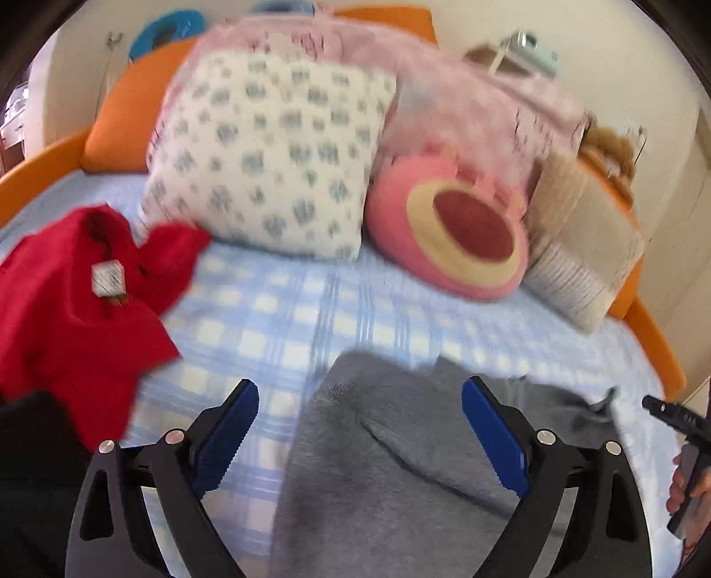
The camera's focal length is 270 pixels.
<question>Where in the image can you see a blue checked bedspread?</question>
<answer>x=285, y=325</answer>
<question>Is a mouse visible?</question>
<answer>no</answer>
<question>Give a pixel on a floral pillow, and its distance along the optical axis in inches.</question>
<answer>x=271, y=156, 13.1 inches</answer>
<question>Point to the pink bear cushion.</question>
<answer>x=453, y=231</answer>
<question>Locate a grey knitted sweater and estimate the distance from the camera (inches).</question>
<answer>x=382, y=467, 7.9 inches</answer>
